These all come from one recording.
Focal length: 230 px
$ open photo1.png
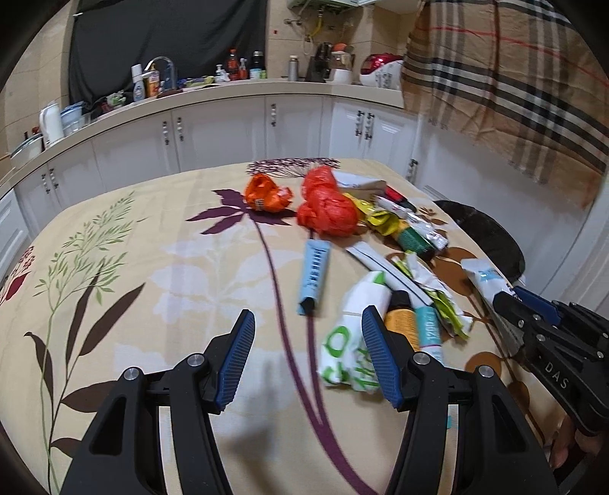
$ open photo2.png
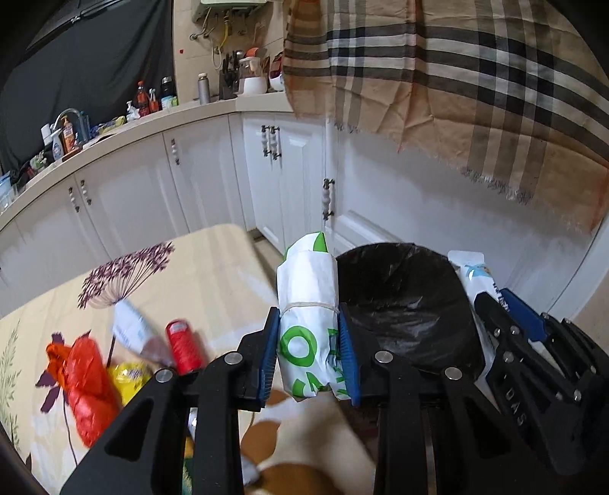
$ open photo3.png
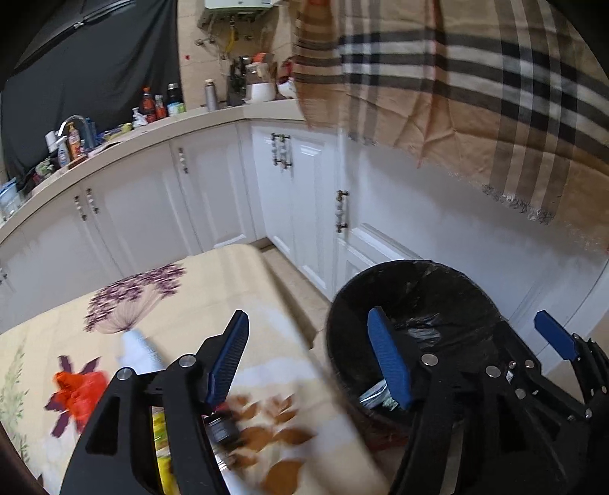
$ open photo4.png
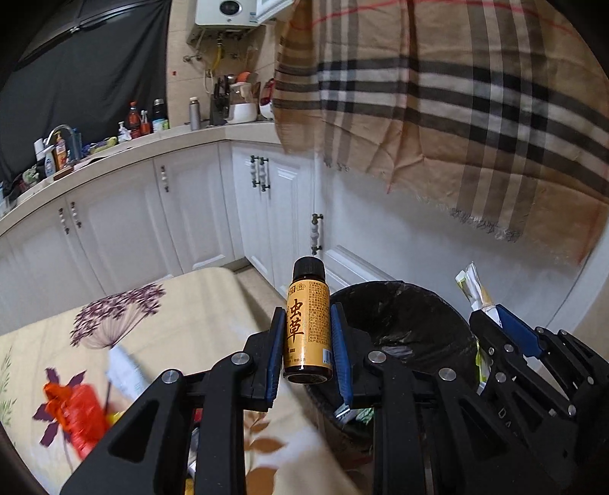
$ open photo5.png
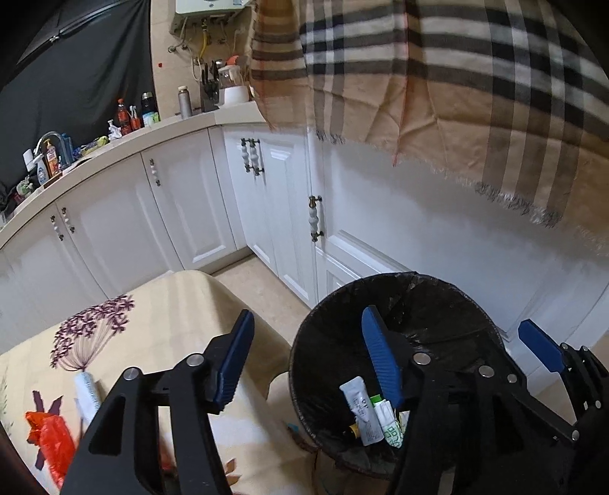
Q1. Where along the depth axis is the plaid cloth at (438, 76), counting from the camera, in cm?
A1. 15.8 cm.

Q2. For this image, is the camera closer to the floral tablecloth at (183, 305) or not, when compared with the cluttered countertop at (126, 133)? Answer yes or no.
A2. Yes.

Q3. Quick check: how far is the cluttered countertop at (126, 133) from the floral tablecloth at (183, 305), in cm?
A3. 142.8 cm.

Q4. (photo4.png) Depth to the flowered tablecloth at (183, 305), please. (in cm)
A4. 24.9 cm.

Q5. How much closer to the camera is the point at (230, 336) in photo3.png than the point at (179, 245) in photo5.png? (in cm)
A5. 87.8 cm.

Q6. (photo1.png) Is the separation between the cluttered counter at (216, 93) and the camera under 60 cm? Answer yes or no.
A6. No.

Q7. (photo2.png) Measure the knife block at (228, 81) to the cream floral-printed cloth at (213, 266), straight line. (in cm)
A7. 128.9 cm.

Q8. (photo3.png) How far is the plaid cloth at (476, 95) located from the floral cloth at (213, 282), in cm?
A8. 38.9 cm.

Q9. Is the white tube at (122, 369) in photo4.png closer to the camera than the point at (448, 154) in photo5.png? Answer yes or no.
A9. Yes.

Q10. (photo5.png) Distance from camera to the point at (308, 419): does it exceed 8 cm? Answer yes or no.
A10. Yes.

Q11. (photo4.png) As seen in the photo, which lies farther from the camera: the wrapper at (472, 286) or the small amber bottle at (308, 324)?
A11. The wrapper.

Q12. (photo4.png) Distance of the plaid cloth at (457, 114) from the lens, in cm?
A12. 20.5 cm.

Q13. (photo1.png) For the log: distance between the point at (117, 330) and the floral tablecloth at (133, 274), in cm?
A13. 6.6 cm.

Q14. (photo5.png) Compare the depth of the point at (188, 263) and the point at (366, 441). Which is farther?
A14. The point at (188, 263).

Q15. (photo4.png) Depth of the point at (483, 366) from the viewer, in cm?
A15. 11.6 cm.

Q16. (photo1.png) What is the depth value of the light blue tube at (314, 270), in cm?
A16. 18.1 cm.

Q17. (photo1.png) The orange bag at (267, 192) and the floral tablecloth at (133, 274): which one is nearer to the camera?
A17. The floral tablecloth.

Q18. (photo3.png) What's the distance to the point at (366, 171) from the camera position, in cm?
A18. 47.1 cm.

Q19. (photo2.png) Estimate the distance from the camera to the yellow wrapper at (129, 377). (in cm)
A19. 12.4 cm.

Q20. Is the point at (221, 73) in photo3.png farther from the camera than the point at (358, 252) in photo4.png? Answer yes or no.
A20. Yes.

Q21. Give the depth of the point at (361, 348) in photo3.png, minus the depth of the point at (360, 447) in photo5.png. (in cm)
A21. 11.0 cm.

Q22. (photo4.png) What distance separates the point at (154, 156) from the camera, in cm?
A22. 73.1 cm.

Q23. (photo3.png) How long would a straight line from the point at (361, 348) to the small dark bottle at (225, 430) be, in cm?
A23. 25.2 cm.

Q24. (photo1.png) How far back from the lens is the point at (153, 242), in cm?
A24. 22.2 cm.

